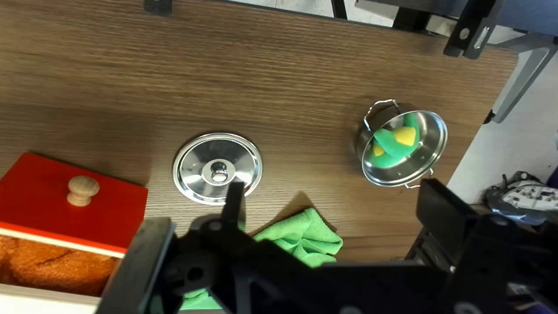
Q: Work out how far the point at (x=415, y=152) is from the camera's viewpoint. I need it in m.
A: Looks like 0.373 m.
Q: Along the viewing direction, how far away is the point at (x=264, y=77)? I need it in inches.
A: 11.7 in or so.
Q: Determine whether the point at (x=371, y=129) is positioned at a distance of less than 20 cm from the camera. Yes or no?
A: No
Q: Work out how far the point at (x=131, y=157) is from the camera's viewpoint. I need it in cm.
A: Somewhere near 31.8 cm.
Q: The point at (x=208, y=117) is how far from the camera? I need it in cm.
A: Looks like 30.9 cm.
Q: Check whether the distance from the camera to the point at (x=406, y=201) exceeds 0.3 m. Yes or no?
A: Yes
